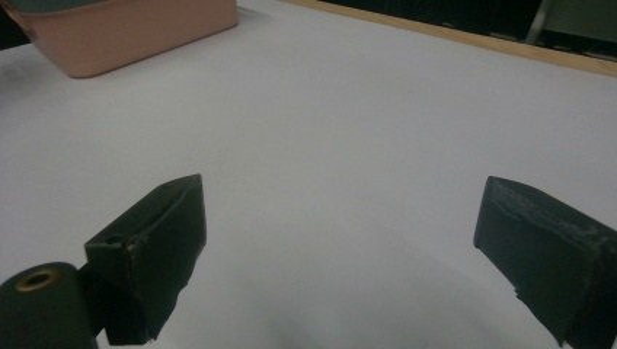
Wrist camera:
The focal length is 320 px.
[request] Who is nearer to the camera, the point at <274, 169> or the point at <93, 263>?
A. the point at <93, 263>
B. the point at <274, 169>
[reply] A. the point at <93, 263>
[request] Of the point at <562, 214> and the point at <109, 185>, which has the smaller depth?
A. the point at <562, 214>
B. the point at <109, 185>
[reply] A. the point at <562, 214>
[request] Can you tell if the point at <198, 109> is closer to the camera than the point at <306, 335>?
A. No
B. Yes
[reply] A. No
